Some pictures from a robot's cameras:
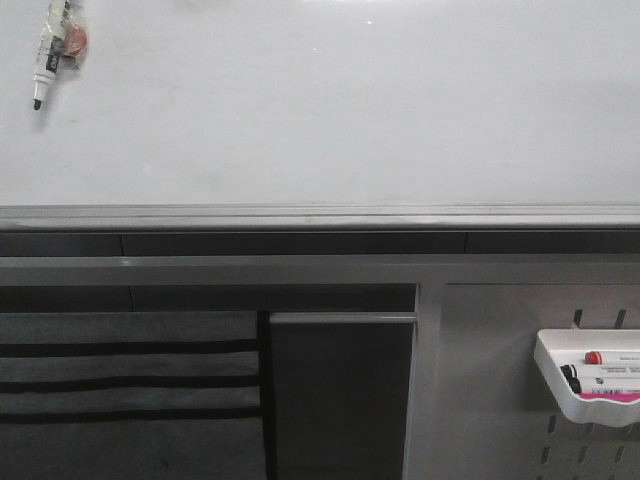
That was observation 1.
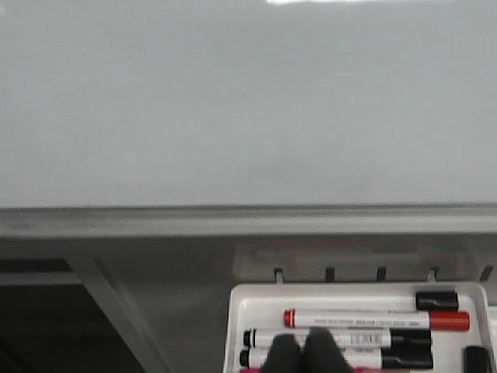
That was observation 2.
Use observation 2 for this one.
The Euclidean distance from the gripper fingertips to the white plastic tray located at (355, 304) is 0.31m.
